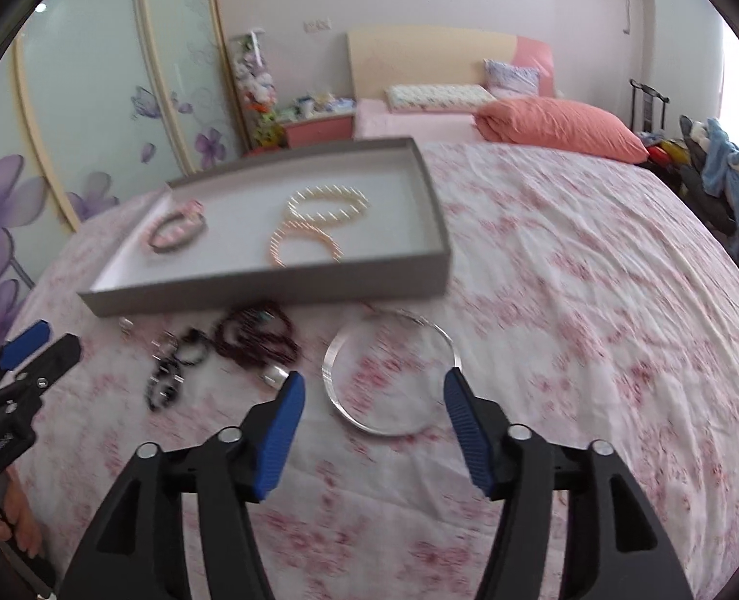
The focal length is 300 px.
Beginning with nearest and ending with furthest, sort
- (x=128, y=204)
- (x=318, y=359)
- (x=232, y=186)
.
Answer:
(x=318, y=359), (x=232, y=186), (x=128, y=204)

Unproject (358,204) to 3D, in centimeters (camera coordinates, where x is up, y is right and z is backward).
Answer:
(8.0, -1.0, -24.4)

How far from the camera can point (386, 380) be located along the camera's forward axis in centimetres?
14.6

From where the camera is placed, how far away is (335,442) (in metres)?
0.127

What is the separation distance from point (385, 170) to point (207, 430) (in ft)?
0.926

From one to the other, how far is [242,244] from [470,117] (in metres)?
1.606

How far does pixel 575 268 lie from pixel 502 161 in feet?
0.634

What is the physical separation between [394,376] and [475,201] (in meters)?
0.183

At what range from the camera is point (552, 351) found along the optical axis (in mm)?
142

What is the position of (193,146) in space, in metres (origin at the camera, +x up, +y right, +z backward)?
(0.858, -0.991, -1.309)

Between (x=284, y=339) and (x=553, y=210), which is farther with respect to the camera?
(x=553, y=210)

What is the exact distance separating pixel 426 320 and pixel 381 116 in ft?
5.365

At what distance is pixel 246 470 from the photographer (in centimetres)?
6.4

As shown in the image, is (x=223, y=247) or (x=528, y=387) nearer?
(x=528, y=387)

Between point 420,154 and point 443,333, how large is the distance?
0.176 metres

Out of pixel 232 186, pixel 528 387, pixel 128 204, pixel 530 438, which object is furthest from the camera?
pixel 128 204

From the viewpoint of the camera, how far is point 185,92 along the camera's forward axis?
3.697ft

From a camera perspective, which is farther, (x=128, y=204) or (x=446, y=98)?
(x=446, y=98)

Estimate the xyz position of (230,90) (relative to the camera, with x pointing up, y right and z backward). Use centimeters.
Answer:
(149.9, -100.6, -159.2)

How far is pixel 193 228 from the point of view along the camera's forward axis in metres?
0.255

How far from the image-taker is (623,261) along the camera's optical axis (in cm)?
18.0

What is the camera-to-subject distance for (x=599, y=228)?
21.0 centimetres

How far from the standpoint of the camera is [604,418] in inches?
4.31
